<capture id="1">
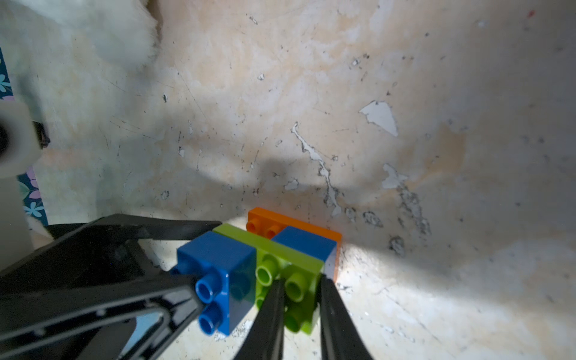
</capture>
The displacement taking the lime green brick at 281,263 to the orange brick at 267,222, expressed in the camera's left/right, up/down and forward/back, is 1.1 centimeters left, 0.9 centimeters up and 3.2 centimeters forward.
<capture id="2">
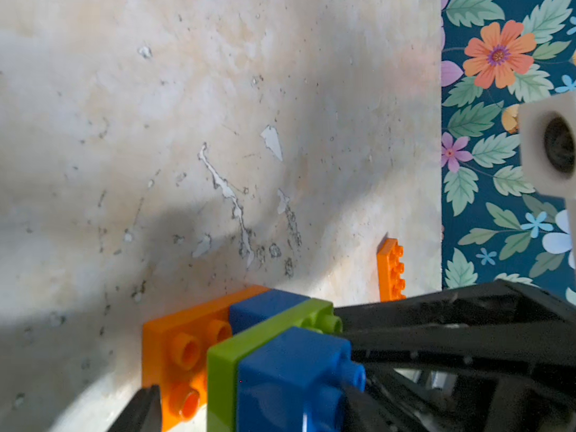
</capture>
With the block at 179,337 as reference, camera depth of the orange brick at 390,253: farther.
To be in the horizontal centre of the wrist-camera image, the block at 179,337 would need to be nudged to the right.
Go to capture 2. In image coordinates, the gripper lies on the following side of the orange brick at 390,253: left.
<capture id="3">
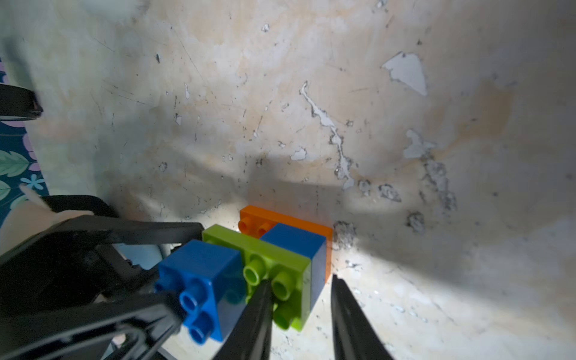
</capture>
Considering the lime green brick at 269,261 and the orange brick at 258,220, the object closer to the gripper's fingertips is the lime green brick.
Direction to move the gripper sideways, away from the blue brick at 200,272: right.
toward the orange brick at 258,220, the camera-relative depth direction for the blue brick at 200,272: farther
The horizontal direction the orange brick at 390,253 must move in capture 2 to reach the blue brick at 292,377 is left.
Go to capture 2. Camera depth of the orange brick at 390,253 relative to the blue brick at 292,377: farther.
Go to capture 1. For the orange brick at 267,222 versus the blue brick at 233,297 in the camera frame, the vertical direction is up.
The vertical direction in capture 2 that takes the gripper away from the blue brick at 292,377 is down.
